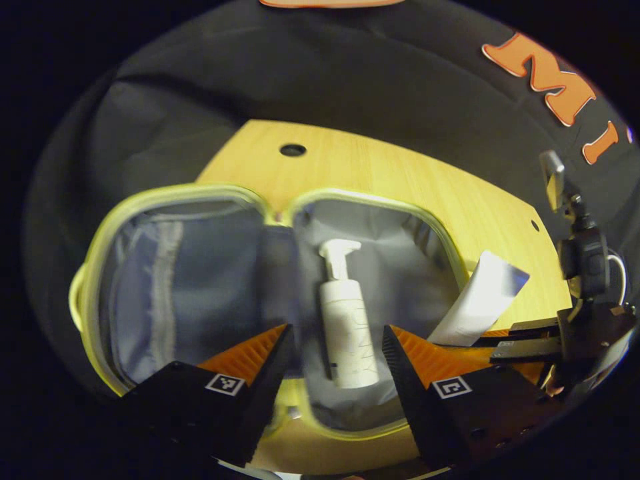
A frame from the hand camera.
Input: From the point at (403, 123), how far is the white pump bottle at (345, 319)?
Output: 0.496 m
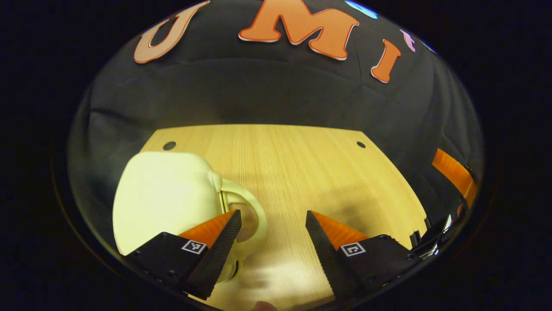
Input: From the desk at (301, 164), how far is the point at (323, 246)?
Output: 0.326 m
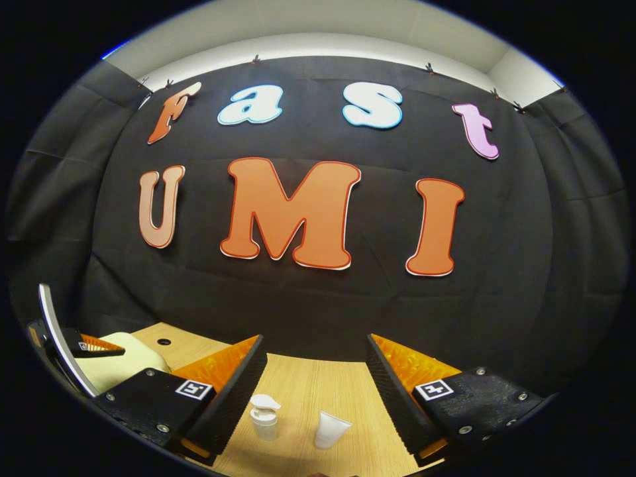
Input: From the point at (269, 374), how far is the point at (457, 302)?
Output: 0.629 m
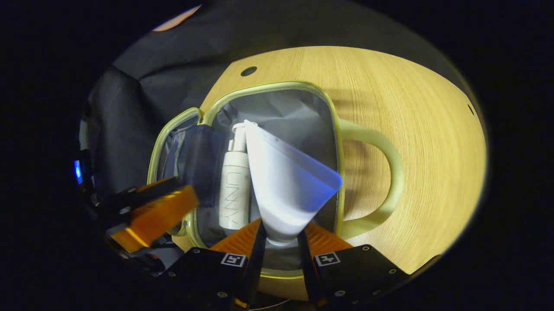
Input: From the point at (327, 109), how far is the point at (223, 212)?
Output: 0.207 m
